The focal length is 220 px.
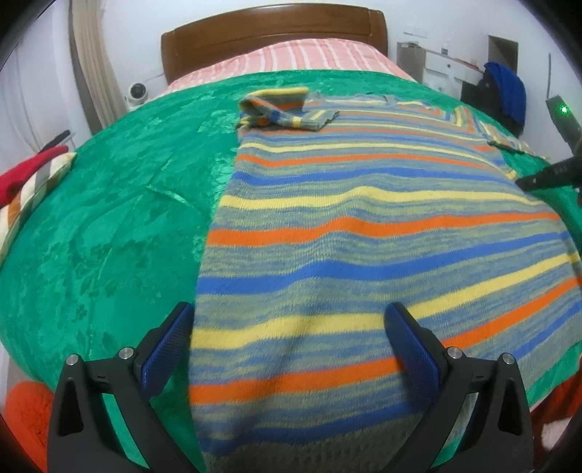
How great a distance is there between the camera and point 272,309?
96mm

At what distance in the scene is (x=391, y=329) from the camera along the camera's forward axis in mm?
85

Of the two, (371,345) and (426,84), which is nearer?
(371,345)

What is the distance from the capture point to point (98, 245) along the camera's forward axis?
135 mm

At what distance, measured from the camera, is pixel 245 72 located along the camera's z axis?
1.044 meters

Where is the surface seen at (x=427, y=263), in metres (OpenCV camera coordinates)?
(0.075, 0.012, 0.104)

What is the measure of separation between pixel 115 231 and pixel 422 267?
217 mm

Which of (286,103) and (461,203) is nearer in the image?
(461,203)

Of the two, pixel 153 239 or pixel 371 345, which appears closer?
pixel 371 345

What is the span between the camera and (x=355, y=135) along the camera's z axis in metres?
0.215

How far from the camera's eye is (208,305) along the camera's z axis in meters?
0.100

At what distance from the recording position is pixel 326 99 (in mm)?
354

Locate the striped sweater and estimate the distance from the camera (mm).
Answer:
[363,226], 123 mm

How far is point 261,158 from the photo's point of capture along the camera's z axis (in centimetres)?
17.9

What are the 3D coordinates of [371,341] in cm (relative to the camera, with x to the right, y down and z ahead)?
(3.6, 4.4, 8.5)

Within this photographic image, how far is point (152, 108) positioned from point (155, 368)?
824mm

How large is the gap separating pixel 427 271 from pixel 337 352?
64mm

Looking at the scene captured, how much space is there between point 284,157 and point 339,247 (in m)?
0.106
